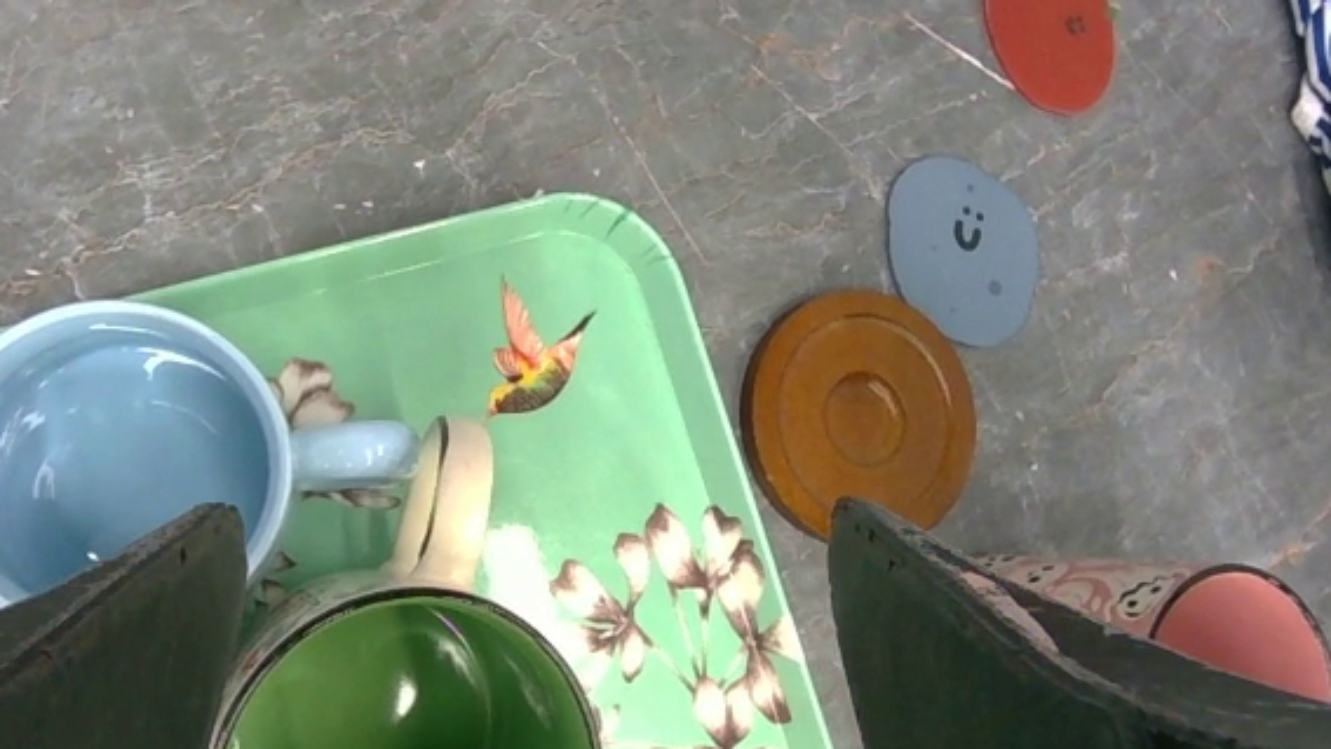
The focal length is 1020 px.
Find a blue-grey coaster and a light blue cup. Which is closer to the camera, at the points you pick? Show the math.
Blue-grey coaster: at (961, 219), depth ≈ 46.4 cm
Light blue cup: at (109, 423), depth ≈ 34.1 cm
Comparison: 34.1 < 46.4
Closer: light blue cup
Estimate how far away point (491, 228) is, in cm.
38.6
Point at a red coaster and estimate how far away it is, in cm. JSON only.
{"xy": [1050, 24], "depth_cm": 49.4}
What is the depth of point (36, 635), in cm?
9.3
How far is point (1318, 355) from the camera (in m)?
0.524
